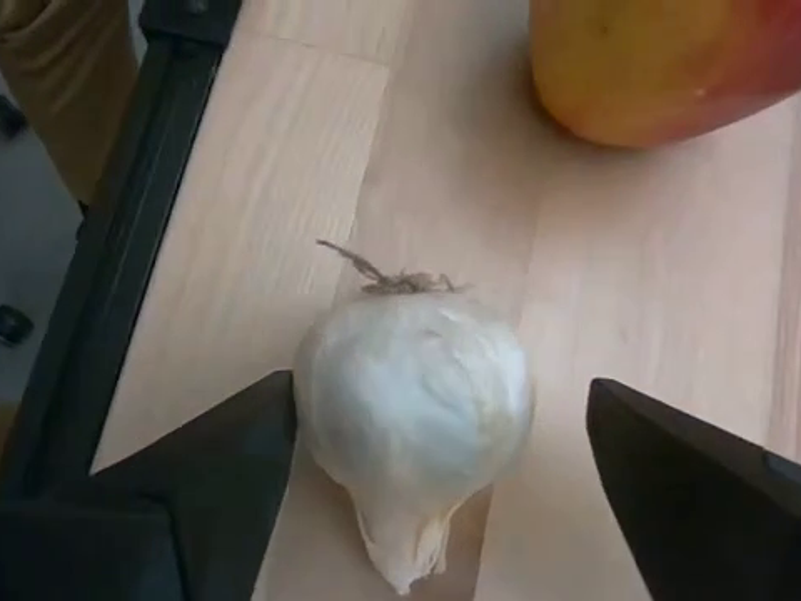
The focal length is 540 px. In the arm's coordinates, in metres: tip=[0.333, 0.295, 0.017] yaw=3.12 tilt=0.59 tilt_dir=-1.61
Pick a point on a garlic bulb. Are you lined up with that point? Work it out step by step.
Garlic bulb: at (413, 409)
Where the gripper would land: (452, 396)
Gap right in the picture ≈ -0.009 m
Gap up in the picture ≈ -0.003 m
Picture right, in the arm's axes = (cos(yaw), sin(yaw)) = (cos(3.12), sin(3.12)) = (-1.000, 0.022)
Picture up, in the arm's axes = (-sin(yaw), cos(yaw)) = (-0.022, -1.000)
Move = gap right × picture right + gap up × picture up = -0.009 × (-1.000, 0.022) + (-0.003) × (-0.022, -1.000) = (0.009, 0.003) m
Goal = tip + move = (0.333, 0.295) + (0.009, 0.003) = (0.342, 0.298) m
Length of the move = √(0.009² + 0.003²) = 0.009 m
Lined up (within 0.02 m)? 0.009 < 0.02, so yes
